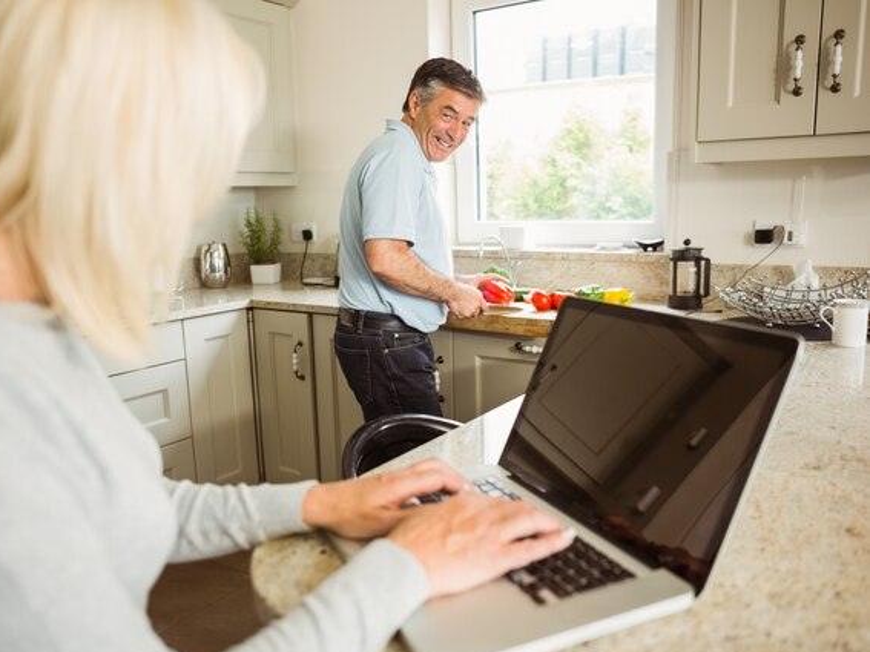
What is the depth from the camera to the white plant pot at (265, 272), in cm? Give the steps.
Edges: (250, 273), (281, 273)
True size across the view: about 14.3 cm
Apparent size = 281 - 250 = 31 px
Focal length: about 740 px
Distance = focal length * true size / apparent size = 740 * 14.3 / 31 = 341.4 cm
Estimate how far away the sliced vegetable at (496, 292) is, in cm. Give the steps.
Edges: (480, 292), (514, 292)
True size across the view: about 10.8 cm
Apparent size = 514 - 480 = 34 px
Distance = focal length * true size / apparent size = 740 * 10.8 / 34 = 235.1 cm
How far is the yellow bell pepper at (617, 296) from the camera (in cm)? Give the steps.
Edges: (602, 294), (632, 298)
True size across the view: about 9.3 cm
Apparent size = sqrt((632 - 602)^2 + (298 - 294)^2) = 30 px
Distance = focal length * true size / apparent size = 740 * 9.3 / 30 = 229.4 cm
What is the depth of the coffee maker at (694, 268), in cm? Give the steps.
Edges: (688, 238), (685, 310)
True size across the view: about 22.7 cm
Apparent size = sqrt((688 - 685)^2 + (310 - 238)^2) = 72 px
Distance = focal length * true size / apparent size = 740 * 22.7 / 72 = 233.3 cm
